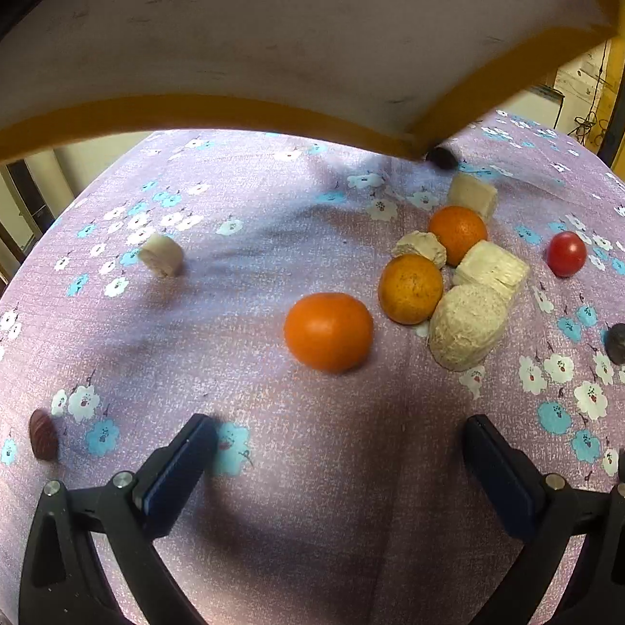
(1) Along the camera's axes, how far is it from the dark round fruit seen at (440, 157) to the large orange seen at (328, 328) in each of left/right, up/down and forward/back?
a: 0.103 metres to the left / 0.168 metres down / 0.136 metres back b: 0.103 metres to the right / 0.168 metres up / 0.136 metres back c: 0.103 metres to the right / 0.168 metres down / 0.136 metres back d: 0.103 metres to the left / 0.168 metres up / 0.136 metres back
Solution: a
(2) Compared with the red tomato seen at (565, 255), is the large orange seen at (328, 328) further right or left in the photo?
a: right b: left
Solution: b
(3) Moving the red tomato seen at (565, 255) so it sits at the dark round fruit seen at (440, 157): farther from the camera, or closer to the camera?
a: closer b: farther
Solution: b
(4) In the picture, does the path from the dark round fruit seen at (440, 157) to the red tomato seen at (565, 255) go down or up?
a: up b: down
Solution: b
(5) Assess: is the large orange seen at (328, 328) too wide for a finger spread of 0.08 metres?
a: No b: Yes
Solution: a
